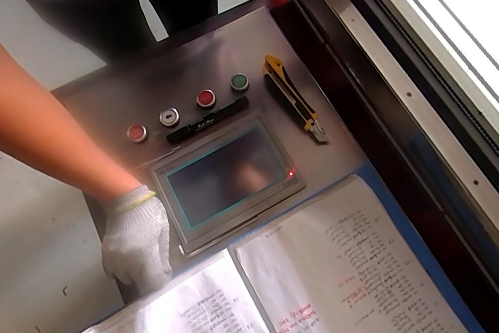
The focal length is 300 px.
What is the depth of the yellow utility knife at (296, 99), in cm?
45.5
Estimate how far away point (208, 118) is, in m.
0.451
